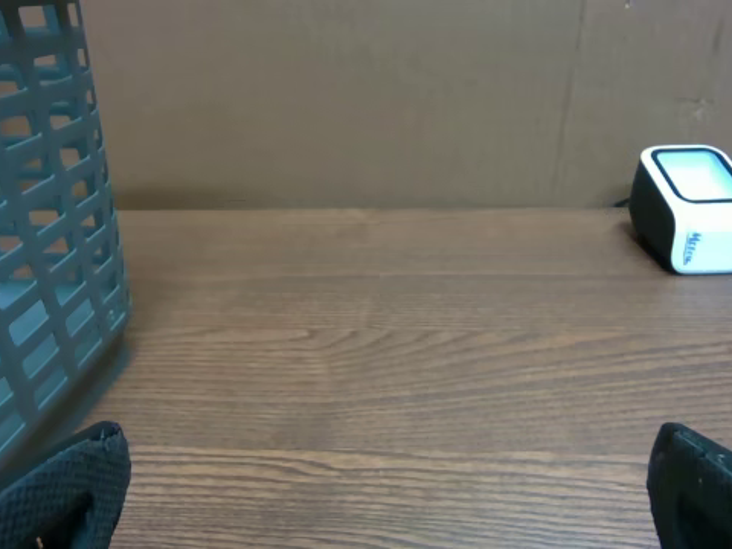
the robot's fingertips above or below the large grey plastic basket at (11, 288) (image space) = below
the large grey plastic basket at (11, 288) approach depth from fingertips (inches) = 6.0
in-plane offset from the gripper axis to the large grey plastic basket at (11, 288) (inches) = 7.5 left; 1.8 down
